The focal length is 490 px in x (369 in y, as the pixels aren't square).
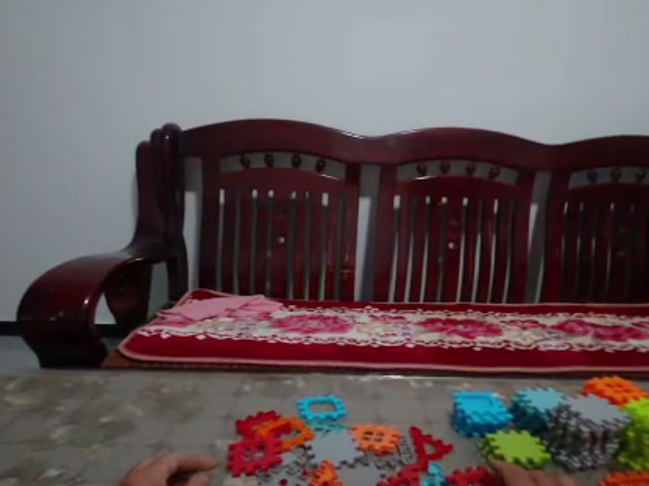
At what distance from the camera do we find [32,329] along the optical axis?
0.909 metres

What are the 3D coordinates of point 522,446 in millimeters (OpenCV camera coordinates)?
(197, 270, 453)

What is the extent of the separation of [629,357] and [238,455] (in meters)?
0.865

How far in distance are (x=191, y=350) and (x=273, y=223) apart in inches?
23.16

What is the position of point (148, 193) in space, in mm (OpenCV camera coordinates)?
(-480, -173, 1417)

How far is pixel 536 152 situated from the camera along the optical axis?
1.404m

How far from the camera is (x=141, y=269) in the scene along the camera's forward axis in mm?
1279

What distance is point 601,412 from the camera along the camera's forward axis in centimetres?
44.1

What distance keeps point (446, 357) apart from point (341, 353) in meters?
0.208

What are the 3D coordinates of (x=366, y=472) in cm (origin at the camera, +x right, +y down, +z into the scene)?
(3.9, 29.1, 43.7)

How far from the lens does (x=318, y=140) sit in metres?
1.419

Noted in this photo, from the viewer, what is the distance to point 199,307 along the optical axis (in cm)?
127.6

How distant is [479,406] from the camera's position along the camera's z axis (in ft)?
1.688

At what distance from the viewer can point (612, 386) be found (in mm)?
512

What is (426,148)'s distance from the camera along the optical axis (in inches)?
56.62

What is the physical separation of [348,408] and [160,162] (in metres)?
1.075
